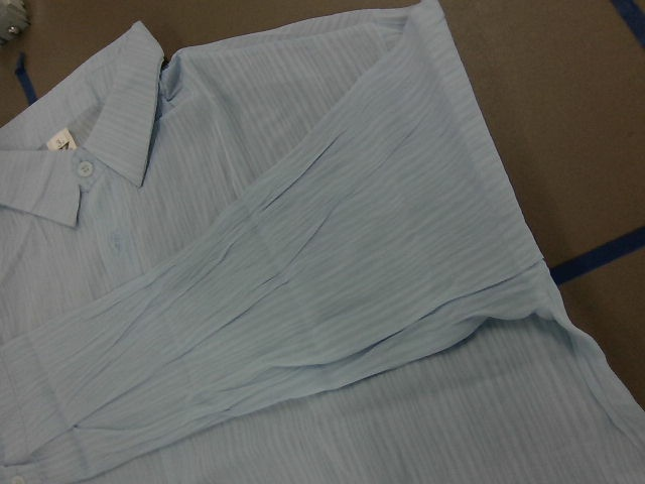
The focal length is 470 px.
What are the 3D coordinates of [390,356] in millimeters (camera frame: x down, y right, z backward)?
(69, 40, -279)

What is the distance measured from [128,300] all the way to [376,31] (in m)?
0.258

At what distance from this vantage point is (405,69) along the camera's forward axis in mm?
290

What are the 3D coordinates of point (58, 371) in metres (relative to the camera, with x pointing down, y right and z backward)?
(0.101, -0.205, -0.360)

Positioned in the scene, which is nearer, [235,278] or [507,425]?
[507,425]

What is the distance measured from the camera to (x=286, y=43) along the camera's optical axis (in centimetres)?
32.6

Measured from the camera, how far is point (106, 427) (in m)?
0.341

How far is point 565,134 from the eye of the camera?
0.865 ft

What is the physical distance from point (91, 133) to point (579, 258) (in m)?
0.361

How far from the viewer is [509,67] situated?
0.277m

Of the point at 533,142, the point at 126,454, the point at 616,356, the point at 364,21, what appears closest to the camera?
the point at 616,356

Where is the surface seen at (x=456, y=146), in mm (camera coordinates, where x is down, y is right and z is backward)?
(-55, 77, -271)

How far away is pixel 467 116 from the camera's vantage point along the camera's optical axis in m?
0.269

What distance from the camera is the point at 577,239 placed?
0.257 meters

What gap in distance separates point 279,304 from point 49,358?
20.1cm

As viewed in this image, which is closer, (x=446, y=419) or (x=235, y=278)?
(x=446, y=419)

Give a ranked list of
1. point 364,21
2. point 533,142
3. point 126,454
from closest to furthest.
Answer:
point 533,142 < point 364,21 < point 126,454

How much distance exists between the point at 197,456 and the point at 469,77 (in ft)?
0.992

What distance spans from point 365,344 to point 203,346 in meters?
0.115

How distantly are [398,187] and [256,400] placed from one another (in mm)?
165

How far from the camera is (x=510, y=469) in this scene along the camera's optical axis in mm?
255

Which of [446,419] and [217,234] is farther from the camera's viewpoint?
[217,234]

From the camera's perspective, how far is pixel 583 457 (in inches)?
9.60
